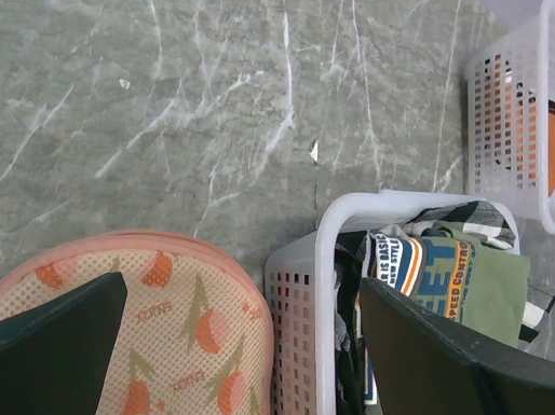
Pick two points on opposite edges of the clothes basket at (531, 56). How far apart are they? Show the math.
Actual size ≈ 21.5 cm
Edges: (535, 17), (535, 218)
Apparent size = 218 − 17 = 201 px
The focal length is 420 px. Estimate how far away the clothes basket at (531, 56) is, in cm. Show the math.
Distance from the camera = focal length × actual size / apparent size = 420 × 21.5 / 201 = 44.9 cm
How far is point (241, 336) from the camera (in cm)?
27.8
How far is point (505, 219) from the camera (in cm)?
35.2
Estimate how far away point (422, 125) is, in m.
0.494
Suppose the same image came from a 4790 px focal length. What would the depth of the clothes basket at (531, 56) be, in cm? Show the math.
Distance from the camera = focal length × actual size / apparent size = 4790 × 21.5 / 201 = 512.4 cm
